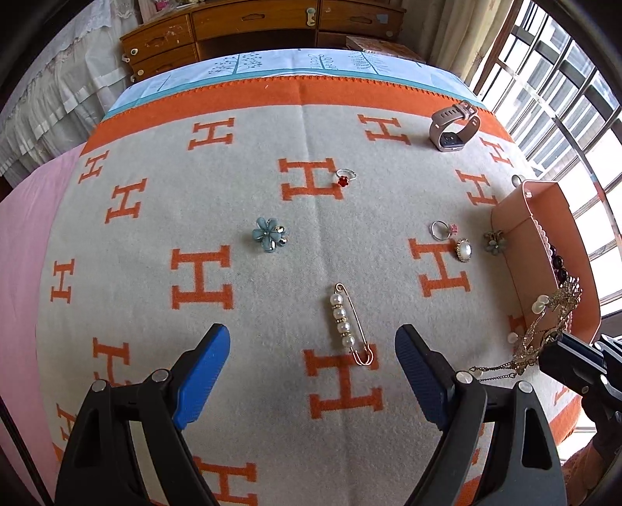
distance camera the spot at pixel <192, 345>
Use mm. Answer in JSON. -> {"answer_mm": 135}
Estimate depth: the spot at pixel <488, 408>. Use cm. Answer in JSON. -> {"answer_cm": 5.3}
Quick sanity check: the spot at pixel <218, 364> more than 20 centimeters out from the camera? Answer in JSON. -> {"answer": false}
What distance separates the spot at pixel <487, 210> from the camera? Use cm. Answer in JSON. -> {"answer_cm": 18.2}
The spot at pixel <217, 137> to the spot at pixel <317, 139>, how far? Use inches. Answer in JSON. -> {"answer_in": 3.8}
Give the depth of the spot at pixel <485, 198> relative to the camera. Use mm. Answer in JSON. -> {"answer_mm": 188}
